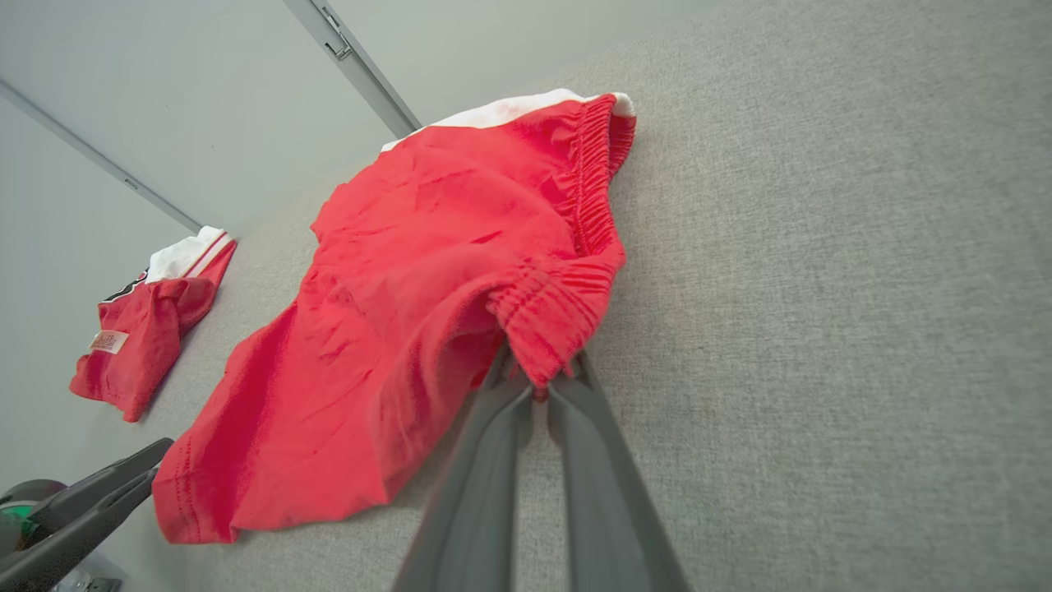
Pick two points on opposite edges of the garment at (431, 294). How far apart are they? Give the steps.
Physical span ≈ 32.1 cm
Edge pixels: (162, 529), (634, 117)
Span in the image = sqrt((634 - 162)^2 + (529 - 117)^2) = 627 px
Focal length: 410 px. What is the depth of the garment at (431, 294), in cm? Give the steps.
Depth = focal length * physical span / span in the image = 410 * 32.1 / 627 = 21.0 cm
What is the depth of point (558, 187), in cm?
19.7
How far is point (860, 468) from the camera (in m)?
0.097
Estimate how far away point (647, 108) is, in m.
0.227
